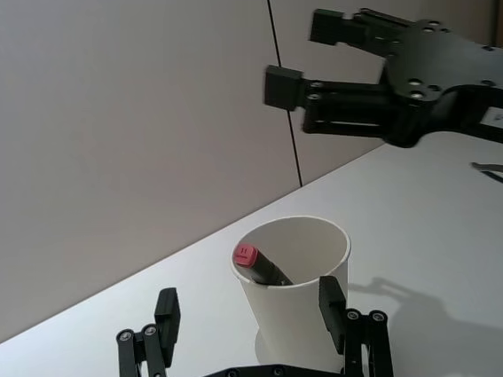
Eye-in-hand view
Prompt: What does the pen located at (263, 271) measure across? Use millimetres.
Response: 16 mm

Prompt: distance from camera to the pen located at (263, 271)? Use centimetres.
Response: 21.9 cm

